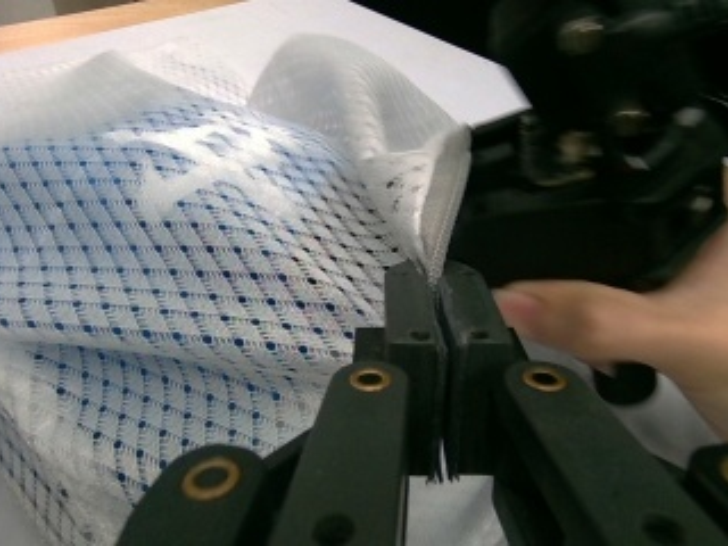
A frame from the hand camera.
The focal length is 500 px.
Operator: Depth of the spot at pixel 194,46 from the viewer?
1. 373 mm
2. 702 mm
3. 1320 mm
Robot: 1.
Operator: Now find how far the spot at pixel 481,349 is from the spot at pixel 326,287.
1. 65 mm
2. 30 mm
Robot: 1.
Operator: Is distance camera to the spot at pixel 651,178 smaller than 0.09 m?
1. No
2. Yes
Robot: 1.
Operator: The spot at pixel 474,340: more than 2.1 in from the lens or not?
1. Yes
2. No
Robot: 1.
